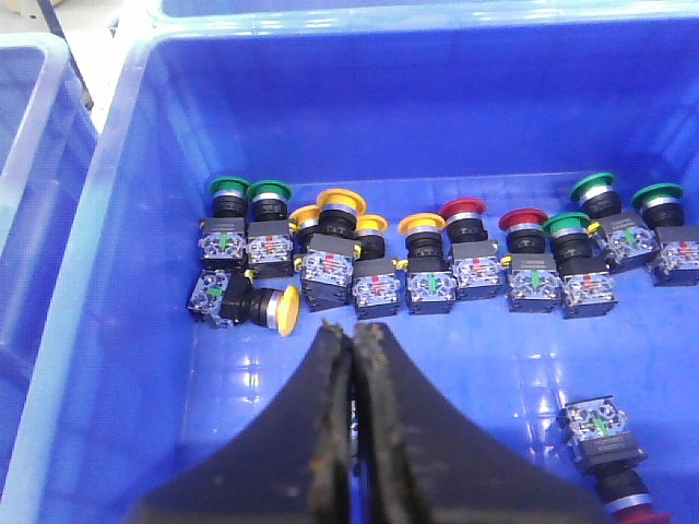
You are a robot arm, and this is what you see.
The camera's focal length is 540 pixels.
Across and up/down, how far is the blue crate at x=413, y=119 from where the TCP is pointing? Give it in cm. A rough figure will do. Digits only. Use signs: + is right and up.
5, 1
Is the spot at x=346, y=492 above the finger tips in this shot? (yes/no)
no
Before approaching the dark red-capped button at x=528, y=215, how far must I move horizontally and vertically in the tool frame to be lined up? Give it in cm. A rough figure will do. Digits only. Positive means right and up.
14, -6
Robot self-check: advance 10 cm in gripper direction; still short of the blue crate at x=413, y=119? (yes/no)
yes
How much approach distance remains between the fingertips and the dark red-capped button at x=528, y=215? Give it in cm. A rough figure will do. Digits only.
30
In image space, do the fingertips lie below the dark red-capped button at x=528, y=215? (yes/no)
yes
